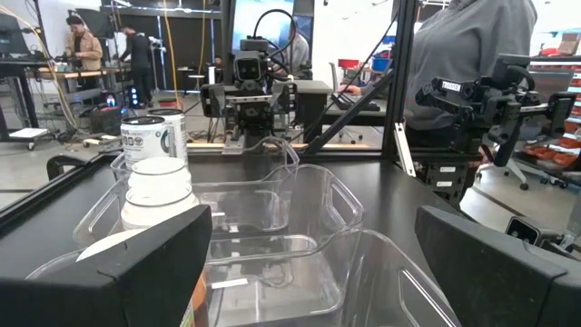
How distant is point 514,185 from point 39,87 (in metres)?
5.933

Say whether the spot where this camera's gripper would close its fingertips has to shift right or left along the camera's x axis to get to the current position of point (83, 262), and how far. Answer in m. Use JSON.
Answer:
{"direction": "left", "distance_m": 0.055}

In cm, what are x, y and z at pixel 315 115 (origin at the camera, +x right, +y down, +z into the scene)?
(8.7, -19.6, 114.1)

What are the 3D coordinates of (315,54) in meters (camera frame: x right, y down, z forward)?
(0.335, -1.676, 4.380)

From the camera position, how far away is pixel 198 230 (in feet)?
0.306

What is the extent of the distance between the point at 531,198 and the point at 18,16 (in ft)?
19.800

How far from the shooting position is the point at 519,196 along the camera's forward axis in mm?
2692

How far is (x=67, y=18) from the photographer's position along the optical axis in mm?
3786

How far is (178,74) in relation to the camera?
4325 mm

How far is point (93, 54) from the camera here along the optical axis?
12.383 feet

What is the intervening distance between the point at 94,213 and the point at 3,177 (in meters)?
3.676

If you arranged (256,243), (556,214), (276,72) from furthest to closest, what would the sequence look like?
(556,214)
(276,72)
(256,243)

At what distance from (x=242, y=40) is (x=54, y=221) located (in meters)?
0.471

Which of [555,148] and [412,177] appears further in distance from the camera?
[555,148]

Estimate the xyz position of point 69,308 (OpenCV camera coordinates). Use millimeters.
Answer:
(-36, 23, 47)

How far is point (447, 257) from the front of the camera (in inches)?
3.47

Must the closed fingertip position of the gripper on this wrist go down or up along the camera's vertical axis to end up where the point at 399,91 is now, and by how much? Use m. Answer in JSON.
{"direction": "up", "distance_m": 0.208}

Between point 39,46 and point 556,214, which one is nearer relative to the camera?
point 556,214

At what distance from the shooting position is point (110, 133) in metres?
4.005

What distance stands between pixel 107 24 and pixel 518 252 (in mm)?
5099

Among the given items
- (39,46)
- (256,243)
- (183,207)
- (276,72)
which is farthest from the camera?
(39,46)

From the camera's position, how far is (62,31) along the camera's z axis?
12.619 feet

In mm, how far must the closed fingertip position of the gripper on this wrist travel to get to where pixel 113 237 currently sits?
164

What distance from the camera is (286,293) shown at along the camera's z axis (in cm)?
32.1

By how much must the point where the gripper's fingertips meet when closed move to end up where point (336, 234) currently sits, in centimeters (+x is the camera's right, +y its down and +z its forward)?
(2.7, 4.0, 14.5)

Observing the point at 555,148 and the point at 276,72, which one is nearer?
the point at 276,72

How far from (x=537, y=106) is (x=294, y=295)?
0.689m
